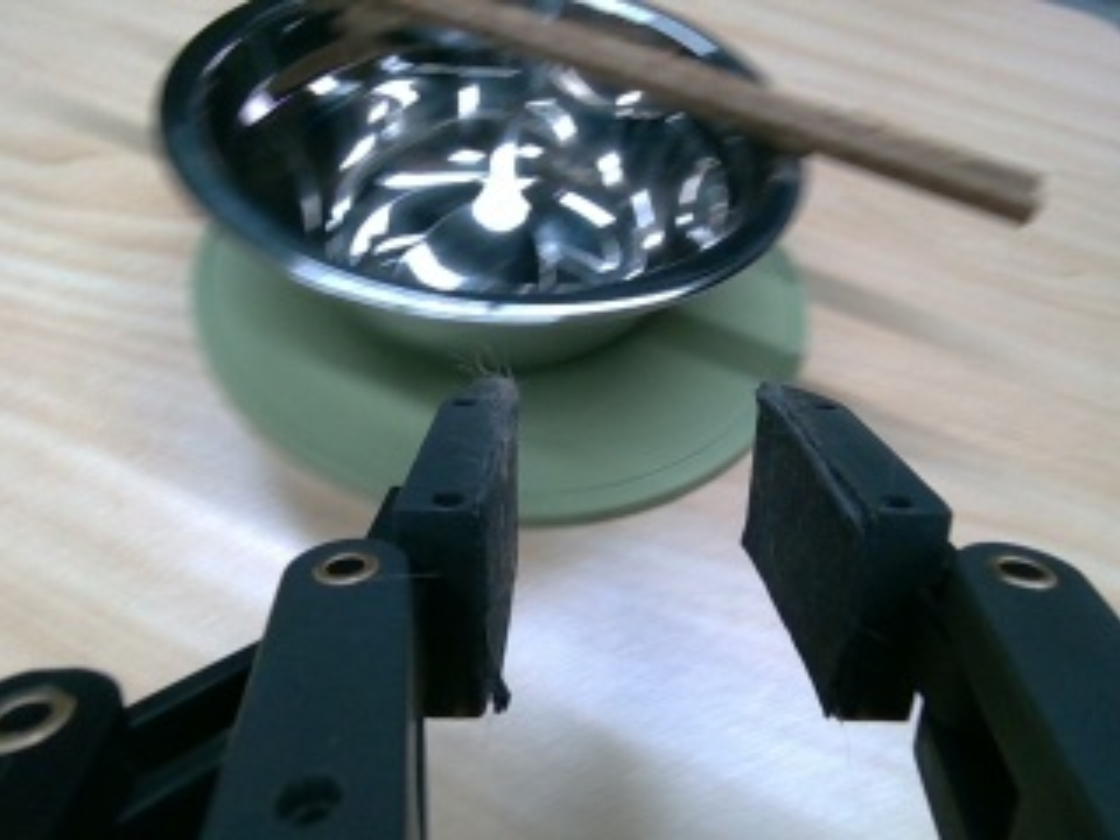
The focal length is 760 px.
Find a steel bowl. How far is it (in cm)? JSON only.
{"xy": [477, 194], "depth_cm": 19.8}
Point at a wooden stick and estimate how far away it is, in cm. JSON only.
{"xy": [803, 127], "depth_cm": 15.8}
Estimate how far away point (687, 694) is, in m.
0.143
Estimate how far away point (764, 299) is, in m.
0.208
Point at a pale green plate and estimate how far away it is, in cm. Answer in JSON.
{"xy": [638, 411], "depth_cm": 17.8}
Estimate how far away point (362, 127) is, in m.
0.195
